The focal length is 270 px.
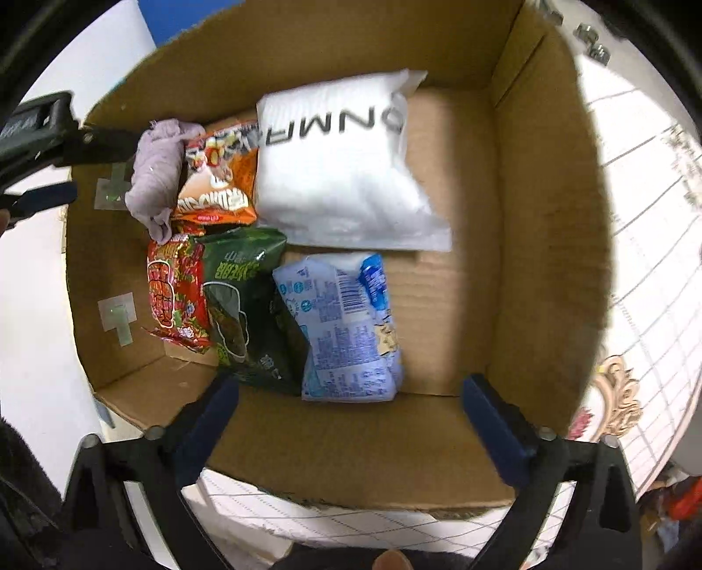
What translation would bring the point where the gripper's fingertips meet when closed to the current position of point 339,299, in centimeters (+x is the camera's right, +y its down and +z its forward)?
(-0.6, -3.5, 2.7)

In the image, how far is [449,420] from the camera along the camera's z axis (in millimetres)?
159

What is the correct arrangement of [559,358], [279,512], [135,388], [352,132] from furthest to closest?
1. [279,512]
2. [135,388]
3. [352,132]
4. [559,358]

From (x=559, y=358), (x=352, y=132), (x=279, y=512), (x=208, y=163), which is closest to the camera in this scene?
(x=559, y=358)

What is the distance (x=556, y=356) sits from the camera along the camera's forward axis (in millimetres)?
94

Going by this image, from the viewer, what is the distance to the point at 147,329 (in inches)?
8.97

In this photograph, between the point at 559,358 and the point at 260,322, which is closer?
the point at 559,358

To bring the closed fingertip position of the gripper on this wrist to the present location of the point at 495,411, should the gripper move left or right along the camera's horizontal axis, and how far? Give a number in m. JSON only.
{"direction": "right", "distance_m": 0.050}

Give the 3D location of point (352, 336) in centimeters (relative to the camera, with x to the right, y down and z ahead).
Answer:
(0.2, 2.2, 15.6)

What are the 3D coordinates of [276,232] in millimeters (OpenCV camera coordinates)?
(-44, -39, 156)

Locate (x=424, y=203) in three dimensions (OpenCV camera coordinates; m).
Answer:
(0.038, -0.047, 0.126)

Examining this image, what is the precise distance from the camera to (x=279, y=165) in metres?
0.128

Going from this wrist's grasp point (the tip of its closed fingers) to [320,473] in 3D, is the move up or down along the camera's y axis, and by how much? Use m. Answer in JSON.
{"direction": "down", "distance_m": 0.054}

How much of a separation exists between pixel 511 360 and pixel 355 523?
287mm

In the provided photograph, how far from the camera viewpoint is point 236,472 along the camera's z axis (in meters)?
0.112

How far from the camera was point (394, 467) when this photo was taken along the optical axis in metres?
0.121

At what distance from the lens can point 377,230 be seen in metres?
0.142

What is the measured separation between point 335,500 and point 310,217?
0.476 feet

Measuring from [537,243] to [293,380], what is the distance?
181 mm

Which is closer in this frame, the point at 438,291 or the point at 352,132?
the point at 352,132

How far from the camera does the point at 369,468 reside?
0.121 meters

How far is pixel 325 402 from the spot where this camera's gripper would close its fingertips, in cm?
7.2

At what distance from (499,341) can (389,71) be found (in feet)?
0.666

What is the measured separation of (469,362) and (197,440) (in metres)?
0.178

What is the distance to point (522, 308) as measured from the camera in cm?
13.3

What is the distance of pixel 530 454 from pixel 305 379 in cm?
14.2

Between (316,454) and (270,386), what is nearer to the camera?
(316,454)
